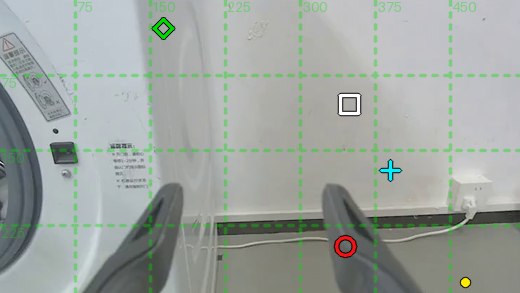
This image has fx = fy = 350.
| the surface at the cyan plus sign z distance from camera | 0.926 m. |
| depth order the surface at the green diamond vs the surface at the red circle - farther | The surface at the green diamond. |
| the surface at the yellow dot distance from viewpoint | 0.790 m. |
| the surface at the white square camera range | 0.863 m. |
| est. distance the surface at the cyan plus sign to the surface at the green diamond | 0.748 m. |
